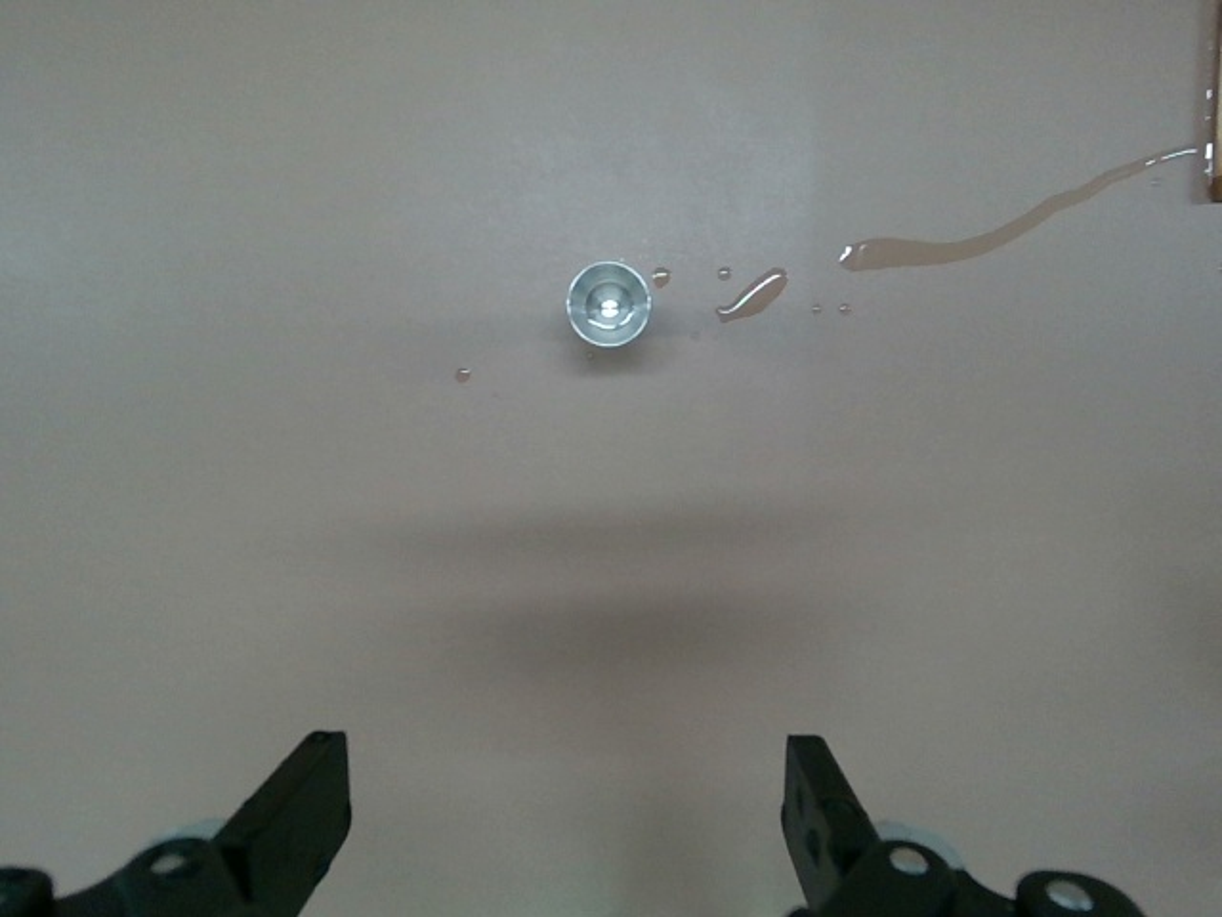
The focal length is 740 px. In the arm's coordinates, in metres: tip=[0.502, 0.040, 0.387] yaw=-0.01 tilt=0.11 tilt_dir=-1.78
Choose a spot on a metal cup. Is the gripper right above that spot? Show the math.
Metal cup: pixel (611, 302)
Where the gripper would land: (615, 448)
Offset right in the image ≈ 0.001 m
Offset up in the image ≈ 0.106 m
Image right, in the arm's axes = (cos(yaw), sin(yaw)) = (cos(-0.01), sin(-0.01)) = (1.000, -0.010)
Image up, in the arm's axes = (-sin(yaw), cos(yaw)) = (0.010, 1.000)
Move = offset right × image right + offset up × image up = 0.001 × (1.000, -0.010) + 0.106 × (0.010, 1.000) = (0.002, 0.106) m
Goal = tip + move = (0.502, 0.040) + (0.002, 0.106) = (0.504, 0.146) m
Length of the move = √(0.002² + 0.106²) = 0.106 m
Lined up (within 0.02 m)? 0.106 ≥ 0.02, so no
